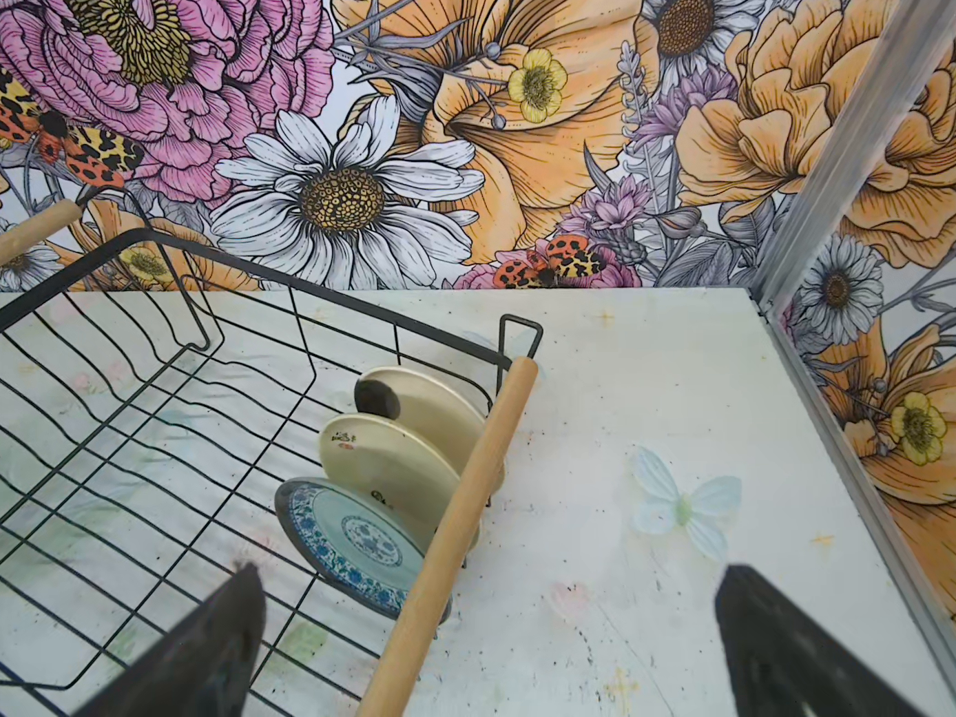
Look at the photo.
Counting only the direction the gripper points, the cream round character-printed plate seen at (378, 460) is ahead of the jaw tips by 8.6 inches.
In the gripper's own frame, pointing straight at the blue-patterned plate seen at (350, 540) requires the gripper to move down.
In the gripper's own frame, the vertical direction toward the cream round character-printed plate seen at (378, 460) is down.
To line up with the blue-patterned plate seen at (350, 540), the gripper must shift left.
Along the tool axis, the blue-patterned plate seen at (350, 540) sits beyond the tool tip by 7.7 inches.
